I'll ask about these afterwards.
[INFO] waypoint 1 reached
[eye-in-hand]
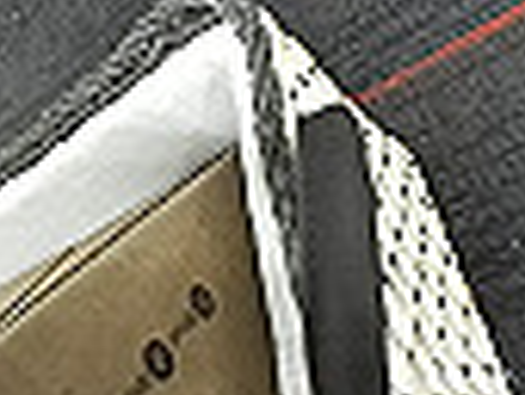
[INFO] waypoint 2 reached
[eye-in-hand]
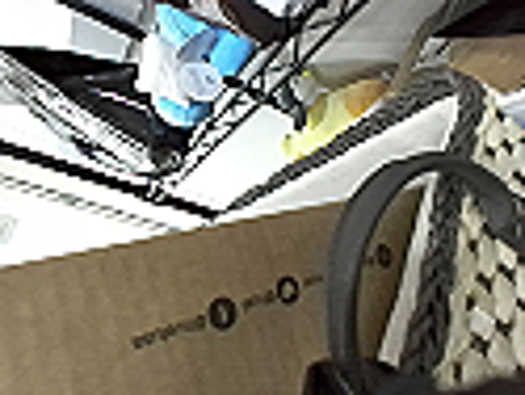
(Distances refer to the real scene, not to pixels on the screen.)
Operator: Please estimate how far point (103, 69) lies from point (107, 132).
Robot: 8.0 centimeters.
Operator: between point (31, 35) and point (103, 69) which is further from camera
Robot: Point (31, 35).
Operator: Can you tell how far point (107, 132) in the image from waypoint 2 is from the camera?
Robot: 50.7 centimeters.
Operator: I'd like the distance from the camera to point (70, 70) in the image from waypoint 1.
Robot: 50.1 centimeters.
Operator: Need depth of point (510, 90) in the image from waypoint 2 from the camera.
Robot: 41.2 centimeters.
